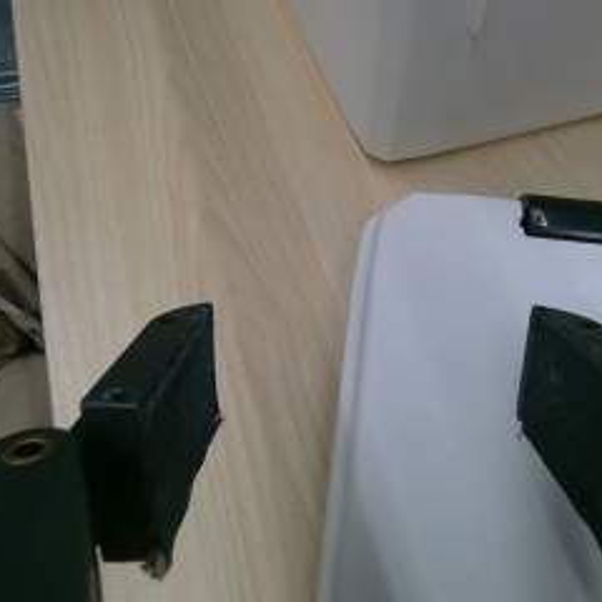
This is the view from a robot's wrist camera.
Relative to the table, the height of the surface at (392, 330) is 1 inch.
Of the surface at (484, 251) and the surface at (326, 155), the surface at (484, 251) is higher.
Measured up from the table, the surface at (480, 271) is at 1 inch.
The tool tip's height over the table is 3 inches.
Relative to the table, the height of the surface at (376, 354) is 1 inch.
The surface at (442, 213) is 1 inch above the table.
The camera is 7 inches above the table.
